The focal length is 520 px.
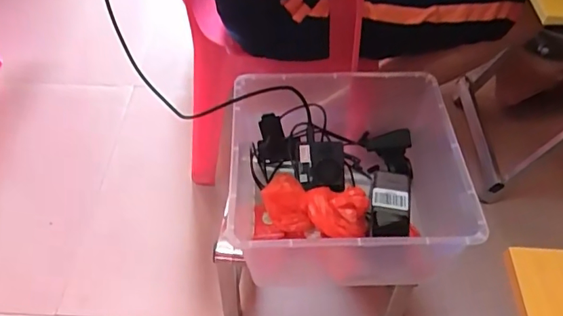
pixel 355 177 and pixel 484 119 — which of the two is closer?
pixel 355 177

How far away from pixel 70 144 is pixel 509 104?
1.122 metres

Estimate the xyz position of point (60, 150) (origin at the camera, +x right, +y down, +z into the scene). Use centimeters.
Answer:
(-57.9, -2.0, 135.5)

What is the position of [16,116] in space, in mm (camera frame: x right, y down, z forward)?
(-684, -108, 1334)

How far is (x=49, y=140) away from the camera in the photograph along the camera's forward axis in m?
1.349

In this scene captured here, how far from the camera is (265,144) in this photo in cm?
81.6

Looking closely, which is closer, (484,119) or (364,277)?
(364,277)

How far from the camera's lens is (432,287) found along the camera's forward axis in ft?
2.990

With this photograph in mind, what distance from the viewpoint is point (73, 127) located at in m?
1.306

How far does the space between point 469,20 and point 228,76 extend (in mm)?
412

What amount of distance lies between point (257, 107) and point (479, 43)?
411mm

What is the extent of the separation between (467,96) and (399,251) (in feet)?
2.643

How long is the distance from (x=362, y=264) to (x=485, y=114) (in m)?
0.846

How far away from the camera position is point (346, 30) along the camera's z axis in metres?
0.825

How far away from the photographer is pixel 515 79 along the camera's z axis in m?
1.256

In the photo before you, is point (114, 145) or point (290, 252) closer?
point (290, 252)

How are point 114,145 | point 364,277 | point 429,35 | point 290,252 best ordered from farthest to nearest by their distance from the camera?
1. point 114,145
2. point 429,35
3. point 364,277
4. point 290,252

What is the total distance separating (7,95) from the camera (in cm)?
131.0

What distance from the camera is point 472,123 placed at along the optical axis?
4.385ft

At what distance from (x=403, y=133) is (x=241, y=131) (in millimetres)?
260

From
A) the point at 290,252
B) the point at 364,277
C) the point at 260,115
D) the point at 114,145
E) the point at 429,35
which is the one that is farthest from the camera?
the point at 114,145

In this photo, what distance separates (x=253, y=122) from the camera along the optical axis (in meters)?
0.786

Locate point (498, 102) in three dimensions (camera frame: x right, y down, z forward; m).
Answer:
(0.546, -0.139, 1.301)
